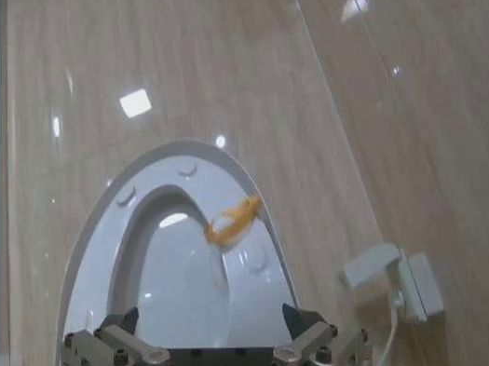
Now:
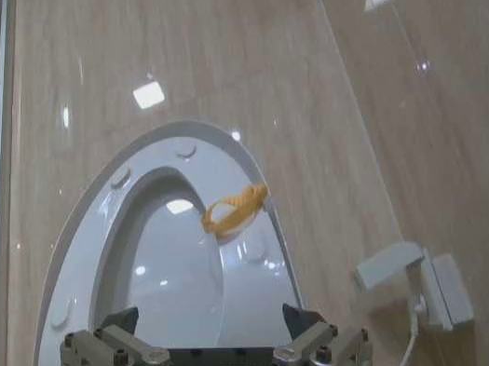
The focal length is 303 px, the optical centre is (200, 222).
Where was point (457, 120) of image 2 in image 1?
[426, 136]
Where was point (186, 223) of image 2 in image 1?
[189, 234]
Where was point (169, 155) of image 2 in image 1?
[172, 173]
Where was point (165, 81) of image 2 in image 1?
[158, 97]
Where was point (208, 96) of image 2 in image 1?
[200, 111]
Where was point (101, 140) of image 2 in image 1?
[97, 154]
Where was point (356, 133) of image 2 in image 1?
[338, 144]
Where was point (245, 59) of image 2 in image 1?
[234, 75]
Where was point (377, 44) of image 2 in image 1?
[355, 64]
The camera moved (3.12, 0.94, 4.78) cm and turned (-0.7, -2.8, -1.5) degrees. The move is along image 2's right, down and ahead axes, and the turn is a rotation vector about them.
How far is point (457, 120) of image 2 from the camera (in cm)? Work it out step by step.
In image 1: (426, 136)
Lens distortion: small, but non-square pixels can throw off triangulation
Depth by eye ≈ 51.1 cm
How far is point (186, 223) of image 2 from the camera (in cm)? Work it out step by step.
In image 1: (189, 234)
Lens distortion: small
Corrected for the turn = (189, 234) rotated by (0.7, 2.8, 1.5) degrees = (204, 230)
Shift in x = 204 - 186 = 18 px
Pixels from centre = 204 - 200 = 4 px
Depth = (focal length * move right - pixels from centre * move ahead) / shift = (303 * 3.12 - 4 * 4.78) / 18 = (945.36 - 19.12) / 18 = 926.24 / 18 = 51.5 cm
